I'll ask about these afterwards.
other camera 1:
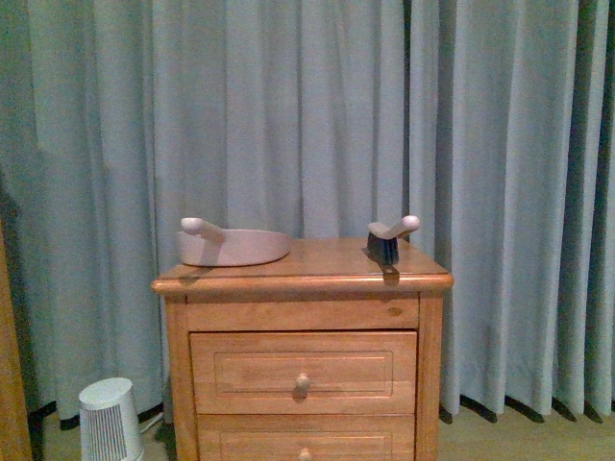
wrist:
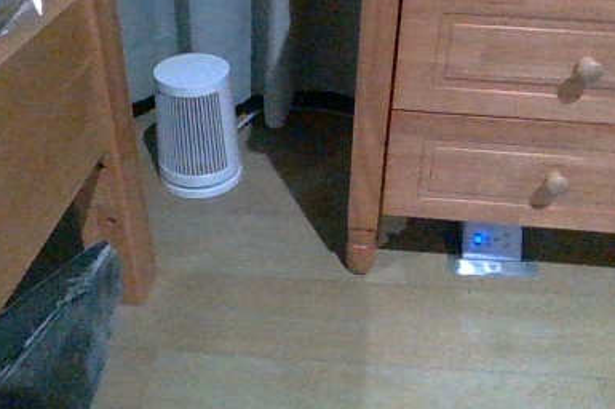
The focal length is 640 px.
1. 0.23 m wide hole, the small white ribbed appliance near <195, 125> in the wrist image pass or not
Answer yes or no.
Yes
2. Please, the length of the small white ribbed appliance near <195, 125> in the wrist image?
0.221 m
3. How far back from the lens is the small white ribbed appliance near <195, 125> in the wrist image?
0.919 m
